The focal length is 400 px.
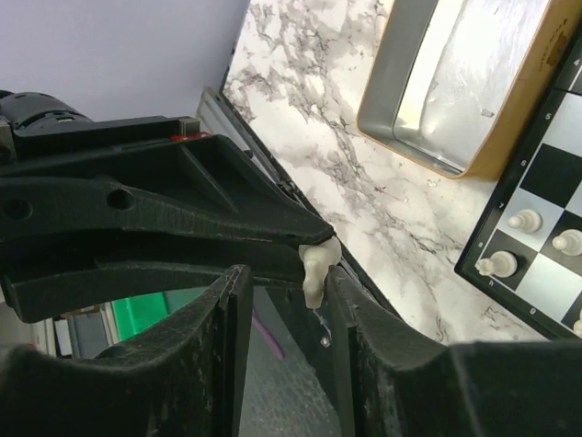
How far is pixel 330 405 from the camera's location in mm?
439

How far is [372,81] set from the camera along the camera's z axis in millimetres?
325

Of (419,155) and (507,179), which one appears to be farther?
(419,155)

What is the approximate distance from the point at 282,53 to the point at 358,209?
238 millimetres

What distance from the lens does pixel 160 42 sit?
611 mm

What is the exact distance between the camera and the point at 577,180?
232 mm

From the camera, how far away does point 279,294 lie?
0.515m

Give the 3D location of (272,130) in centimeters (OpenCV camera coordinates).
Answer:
(-2.4, -11.6, 53.0)

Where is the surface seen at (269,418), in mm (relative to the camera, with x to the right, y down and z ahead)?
(-28, 270, 537)

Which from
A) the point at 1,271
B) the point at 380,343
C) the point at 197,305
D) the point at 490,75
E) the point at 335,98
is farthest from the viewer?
the point at 335,98

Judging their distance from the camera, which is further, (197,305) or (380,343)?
(197,305)

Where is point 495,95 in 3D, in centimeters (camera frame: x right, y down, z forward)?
(14.8, -8.9, 28.4)

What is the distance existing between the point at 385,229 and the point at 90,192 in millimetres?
283

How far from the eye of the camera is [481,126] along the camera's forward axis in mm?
293

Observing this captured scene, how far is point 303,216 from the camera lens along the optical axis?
0.165 metres

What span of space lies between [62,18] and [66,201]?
20.48 inches

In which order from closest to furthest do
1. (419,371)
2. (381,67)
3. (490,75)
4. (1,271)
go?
(419,371)
(1,271)
(490,75)
(381,67)

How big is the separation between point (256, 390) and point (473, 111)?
0.462 meters

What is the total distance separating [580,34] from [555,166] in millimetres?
78

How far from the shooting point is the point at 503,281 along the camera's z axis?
26.9cm

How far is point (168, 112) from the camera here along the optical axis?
69.3 cm

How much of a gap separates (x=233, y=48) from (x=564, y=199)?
0.566 m

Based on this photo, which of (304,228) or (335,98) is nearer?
(304,228)
